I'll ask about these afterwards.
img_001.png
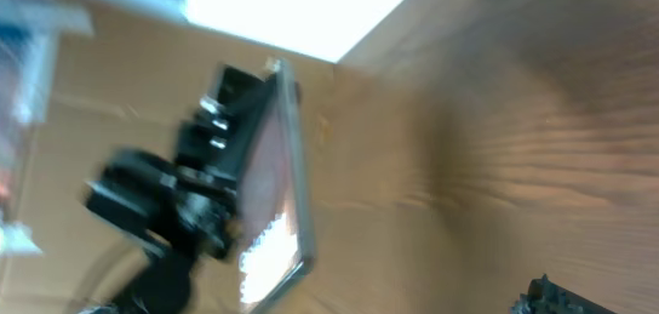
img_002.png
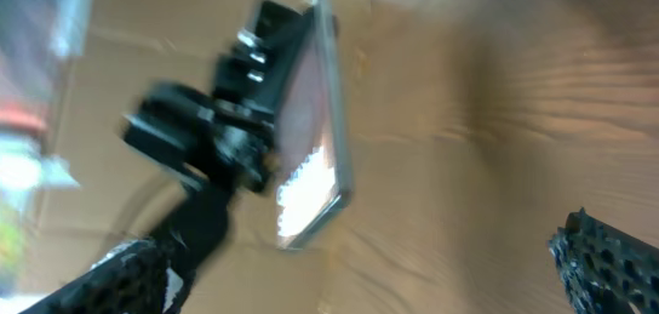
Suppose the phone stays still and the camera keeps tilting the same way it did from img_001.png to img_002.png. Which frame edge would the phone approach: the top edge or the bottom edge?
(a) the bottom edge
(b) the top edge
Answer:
b
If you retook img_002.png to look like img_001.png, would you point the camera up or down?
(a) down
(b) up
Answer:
b
